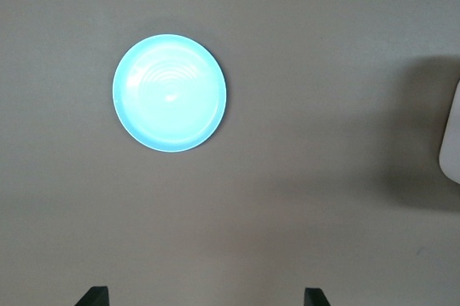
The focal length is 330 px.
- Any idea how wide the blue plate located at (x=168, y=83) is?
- Somewhere near 0.186 m.
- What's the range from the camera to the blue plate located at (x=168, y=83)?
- Somewhere near 0.546 m.
